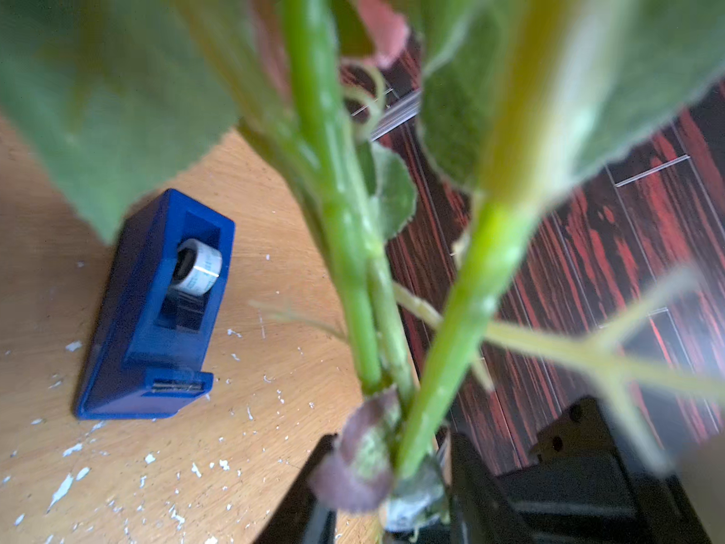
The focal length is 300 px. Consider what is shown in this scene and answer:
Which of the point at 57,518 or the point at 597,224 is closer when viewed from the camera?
the point at 57,518

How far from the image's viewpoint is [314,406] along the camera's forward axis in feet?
1.298

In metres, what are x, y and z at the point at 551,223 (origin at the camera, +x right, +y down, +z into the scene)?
(0.373, -0.089, 0.571)

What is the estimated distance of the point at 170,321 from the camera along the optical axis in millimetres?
225

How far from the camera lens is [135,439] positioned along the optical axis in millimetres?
237

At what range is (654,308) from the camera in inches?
19.32

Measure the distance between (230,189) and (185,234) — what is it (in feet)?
0.545

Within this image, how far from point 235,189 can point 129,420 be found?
262 mm

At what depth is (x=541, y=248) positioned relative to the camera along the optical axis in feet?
1.899

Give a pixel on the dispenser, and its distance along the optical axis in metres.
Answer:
(131, 329), 0.212 metres

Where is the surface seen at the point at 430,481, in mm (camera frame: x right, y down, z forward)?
(18, 50, 77)

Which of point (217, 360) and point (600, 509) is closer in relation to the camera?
point (600, 509)

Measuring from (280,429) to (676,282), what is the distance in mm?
655

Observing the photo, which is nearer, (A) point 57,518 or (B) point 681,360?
(A) point 57,518

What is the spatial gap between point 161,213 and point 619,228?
2.224 ft

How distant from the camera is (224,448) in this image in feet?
0.941

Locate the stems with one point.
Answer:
(343,245)

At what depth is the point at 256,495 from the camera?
296 mm

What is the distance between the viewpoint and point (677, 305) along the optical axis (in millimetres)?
476
